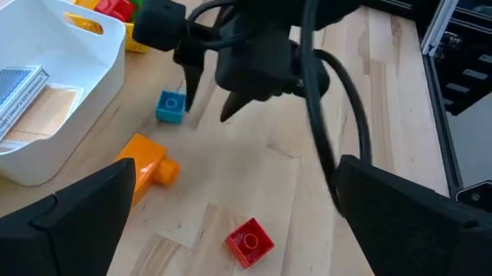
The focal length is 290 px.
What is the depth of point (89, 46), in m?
0.372
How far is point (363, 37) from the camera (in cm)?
52.8
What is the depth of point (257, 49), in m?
0.206
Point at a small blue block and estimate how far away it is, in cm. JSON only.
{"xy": [172, 107], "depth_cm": 34.6}
